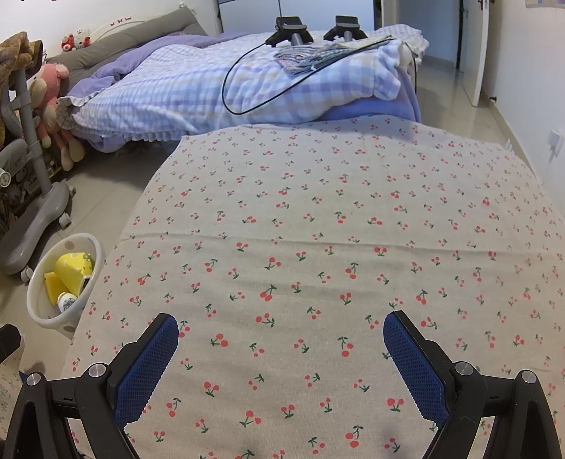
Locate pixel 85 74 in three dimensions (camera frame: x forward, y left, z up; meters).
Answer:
(1.049, 1.250, 1.033)

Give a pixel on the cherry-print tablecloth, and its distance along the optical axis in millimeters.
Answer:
[318,230], 301 millimeters

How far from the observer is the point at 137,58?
43.80 inches

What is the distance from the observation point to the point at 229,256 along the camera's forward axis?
28.7 cm

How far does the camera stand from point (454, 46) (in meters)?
2.047

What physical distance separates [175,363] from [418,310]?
0.231m

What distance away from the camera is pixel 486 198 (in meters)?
0.313

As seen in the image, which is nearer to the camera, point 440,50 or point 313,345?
point 313,345

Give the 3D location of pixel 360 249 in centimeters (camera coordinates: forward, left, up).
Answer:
(27.6, -8.2, -1.2)

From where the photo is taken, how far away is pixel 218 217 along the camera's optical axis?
1.099 feet

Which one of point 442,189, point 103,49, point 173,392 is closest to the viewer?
point 173,392

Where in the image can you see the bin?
(39,311)

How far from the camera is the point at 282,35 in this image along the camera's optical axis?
0.713m

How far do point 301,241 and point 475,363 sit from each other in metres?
0.225

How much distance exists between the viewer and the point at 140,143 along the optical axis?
1203 mm

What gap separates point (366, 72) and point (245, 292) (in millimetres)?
404

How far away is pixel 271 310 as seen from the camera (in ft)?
0.784

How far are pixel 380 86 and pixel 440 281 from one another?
0.346 m

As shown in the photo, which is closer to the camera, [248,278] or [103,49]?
[248,278]
